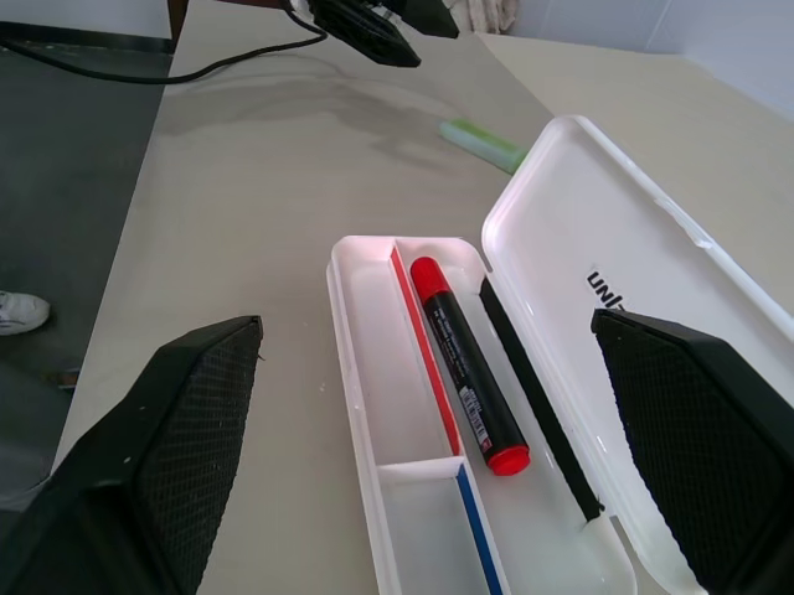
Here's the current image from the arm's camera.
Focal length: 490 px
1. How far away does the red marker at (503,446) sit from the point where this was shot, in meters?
Somewhere near 0.194 m.
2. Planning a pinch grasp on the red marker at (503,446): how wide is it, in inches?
Roughly 0.6 in.
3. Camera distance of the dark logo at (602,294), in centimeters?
21.5 cm, roughly.
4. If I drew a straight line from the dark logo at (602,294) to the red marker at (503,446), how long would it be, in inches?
Close to 3.2 in.
